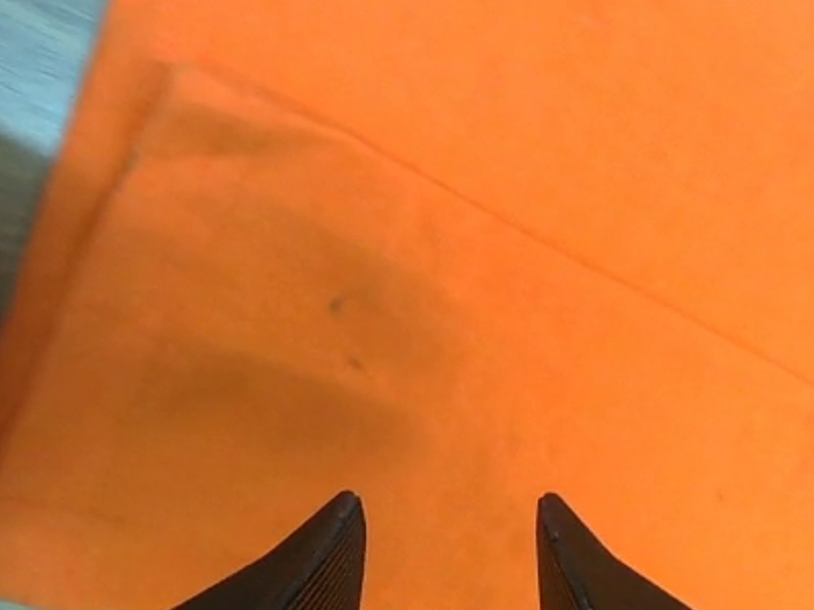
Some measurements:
[request] hmm, the orange cloth near x=790, y=164... left of my hand or right?
[reply] Right.
[request] tcp to the orange cloth near x=790, y=164 along the approach axis, how far
[reply] 101 mm.
